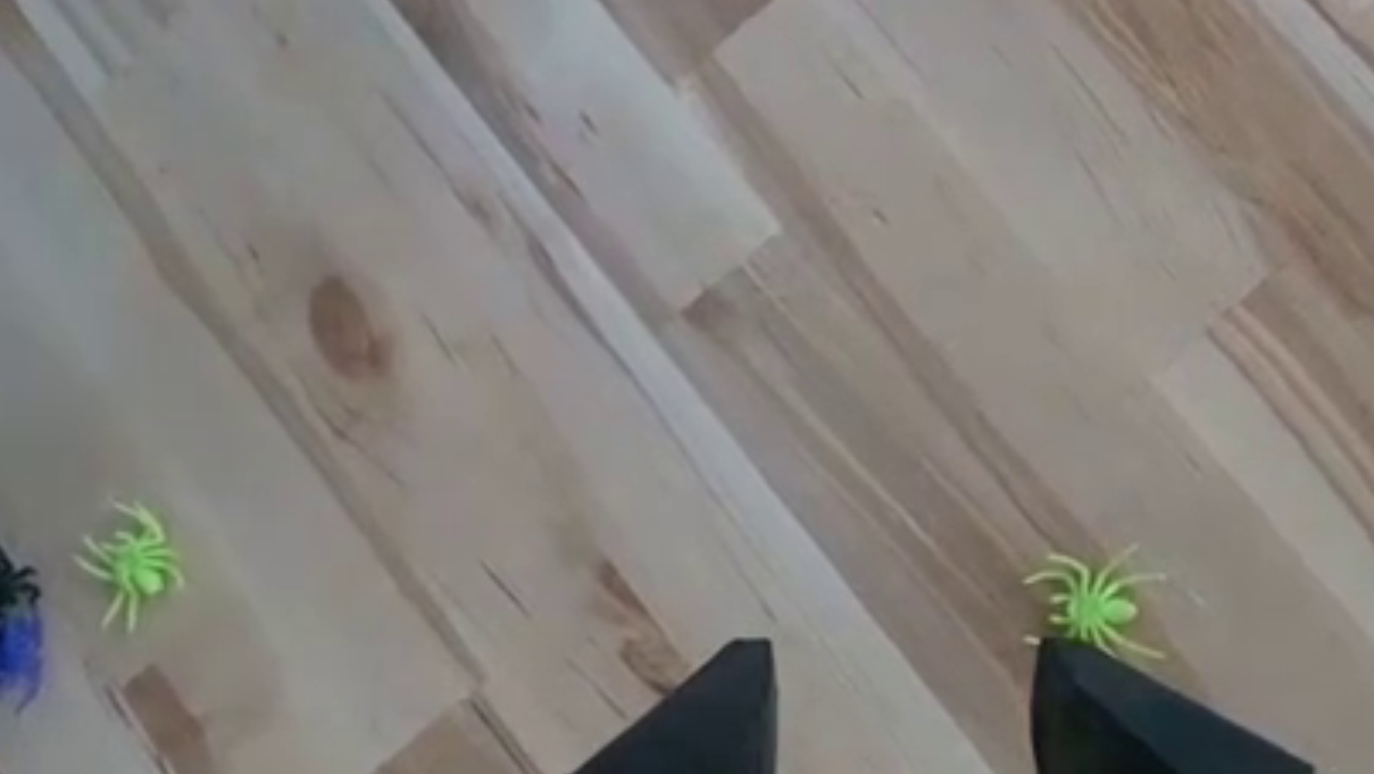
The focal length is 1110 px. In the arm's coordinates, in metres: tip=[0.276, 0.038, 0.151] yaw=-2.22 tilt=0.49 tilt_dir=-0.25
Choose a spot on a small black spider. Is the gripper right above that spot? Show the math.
Small black spider: at (1, 591)
Where the gripper would land: (993, 633)
Gap right in the image ≈ -0.276 m
Gap up in the image ≈ 0.009 m
Image right, in the arm's axes = (cos(yaw), sin(yaw)) = (cos(-2.22), sin(-2.22)) = (-0.605, -0.797)
Image up, in the arm's axes = (-sin(yaw), cos(yaw)) = (0.797, -0.605)
Move = gap right × image right + gap up × image up = -0.276 × (-0.605, -0.797) + 0.009 × (0.797, -0.605) = (0.174, 0.215) m
Goal = tip + move = (0.276, 0.038) + (0.174, 0.215) = (0.450, 0.253) m
Distance to move = √(0.174² + 0.215²) = 0.277 m
Lined up (within 0.02 m)? 0.277 ≥ 0.02, so no
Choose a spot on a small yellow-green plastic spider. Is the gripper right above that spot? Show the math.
Small yellow-green plastic spider: at (131, 560)
Where the gripper would land: (993, 633)
Gap right in the image ≈ -0.235 m
Gap up in the image ≈ 0.018 m
Image right, in the arm's axes = (cos(yaw), sin(yaw)) = (cos(-2.22), sin(-2.22)) = (-0.605, -0.797)
Image up, in the arm's axes = (-sin(yaw), cos(yaw)) = (0.797, -0.605)
Move = gap right × image right + gap up × image up = -0.235 × (-0.605, -0.797) + 0.018 × (0.797, -0.605) = (0.157, 0.176) m
Goal = tip + move = (0.276, 0.038) + (0.157, 0.176) = (0.433, 0.214) m
Distance to move = √(0.157² + 0.176²) = 0.236 m
Lined up (within 0.02 m)? 0.236 ≥ 0.02, so no
